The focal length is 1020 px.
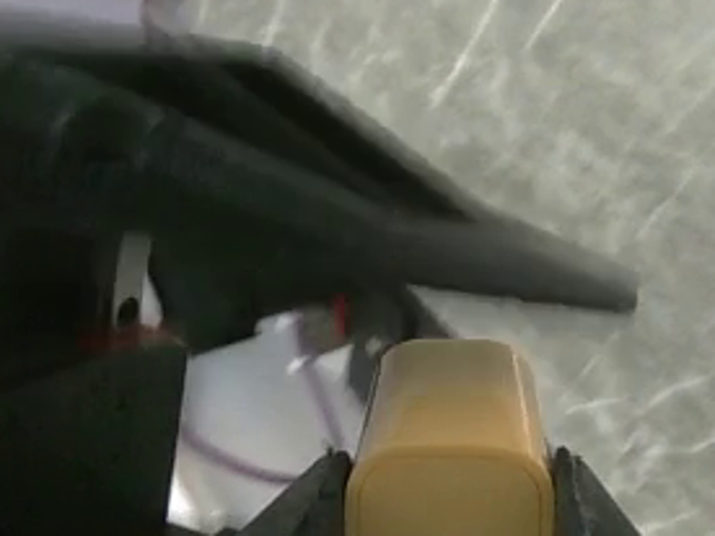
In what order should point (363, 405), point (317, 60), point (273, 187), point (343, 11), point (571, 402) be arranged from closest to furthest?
1. point (273, 187)
2. point (571, 402)
3. point (343, 11)
4. point (317, 60)
5. point (363, 405)

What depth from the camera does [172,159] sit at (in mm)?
133

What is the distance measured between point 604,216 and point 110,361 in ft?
1.065

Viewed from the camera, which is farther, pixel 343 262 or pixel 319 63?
pixel 319 63

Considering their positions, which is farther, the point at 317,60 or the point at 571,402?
the point at 317,60

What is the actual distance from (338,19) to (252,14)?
4.42 inches

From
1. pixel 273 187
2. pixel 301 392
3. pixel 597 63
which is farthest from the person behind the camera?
pixel 301 392

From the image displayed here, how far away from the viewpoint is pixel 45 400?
0.550 ft

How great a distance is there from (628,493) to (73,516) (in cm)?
37.4

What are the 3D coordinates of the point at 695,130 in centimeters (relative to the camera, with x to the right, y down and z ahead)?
(13.6, -5.6, 40.4)

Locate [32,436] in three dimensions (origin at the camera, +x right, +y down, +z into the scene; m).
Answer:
(-0.051, 0.027, 0.167)

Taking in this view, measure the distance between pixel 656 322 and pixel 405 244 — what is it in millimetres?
335

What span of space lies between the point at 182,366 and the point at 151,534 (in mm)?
34

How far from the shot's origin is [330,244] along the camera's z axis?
137 millimetres

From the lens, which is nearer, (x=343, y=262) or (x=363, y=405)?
(x=343, y=262)

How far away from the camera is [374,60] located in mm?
596

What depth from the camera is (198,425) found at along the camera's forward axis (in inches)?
41.37

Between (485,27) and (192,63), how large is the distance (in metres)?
0.354

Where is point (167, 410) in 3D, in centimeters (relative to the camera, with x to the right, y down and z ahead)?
(-3.5, 2.7, 19.6)

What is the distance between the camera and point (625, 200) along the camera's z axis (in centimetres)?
44.9

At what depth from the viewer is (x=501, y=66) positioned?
0.500 meters

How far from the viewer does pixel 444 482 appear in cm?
12.7

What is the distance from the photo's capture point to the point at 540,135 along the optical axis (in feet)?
1.598
